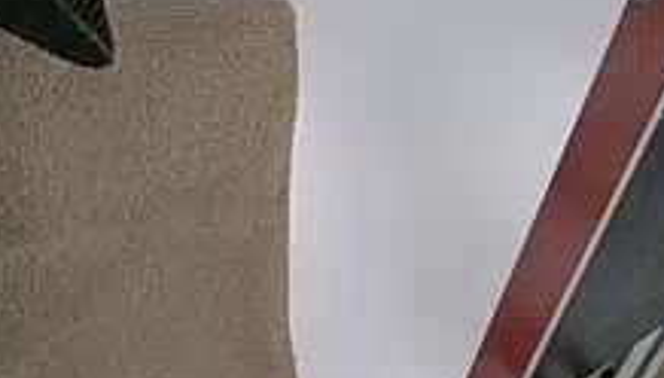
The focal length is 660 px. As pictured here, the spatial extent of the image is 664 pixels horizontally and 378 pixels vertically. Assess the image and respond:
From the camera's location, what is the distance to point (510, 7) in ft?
1.401

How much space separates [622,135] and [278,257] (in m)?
2.803

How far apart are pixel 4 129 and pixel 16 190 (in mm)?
25

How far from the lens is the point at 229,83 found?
29.3 centimetres

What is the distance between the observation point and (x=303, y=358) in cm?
47.5

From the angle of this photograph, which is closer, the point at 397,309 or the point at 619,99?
the point at 397,309

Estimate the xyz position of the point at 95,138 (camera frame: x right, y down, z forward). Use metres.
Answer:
(-0.093, -0.019, 0.269)

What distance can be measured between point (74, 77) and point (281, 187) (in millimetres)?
118

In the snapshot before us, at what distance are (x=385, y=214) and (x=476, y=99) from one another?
10.1cm

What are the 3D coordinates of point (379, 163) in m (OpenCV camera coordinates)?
(0.031, -0.016, 0.420)

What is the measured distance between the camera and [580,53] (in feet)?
1.684

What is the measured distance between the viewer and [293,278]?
42.3 centimetres

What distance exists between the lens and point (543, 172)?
0.576 meters

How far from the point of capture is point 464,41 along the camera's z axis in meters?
0.415

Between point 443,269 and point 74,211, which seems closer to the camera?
point 74,211

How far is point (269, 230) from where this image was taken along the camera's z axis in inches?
13.81

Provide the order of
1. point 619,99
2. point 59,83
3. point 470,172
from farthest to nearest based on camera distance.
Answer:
point 619,99
point 470,172
point 59,83
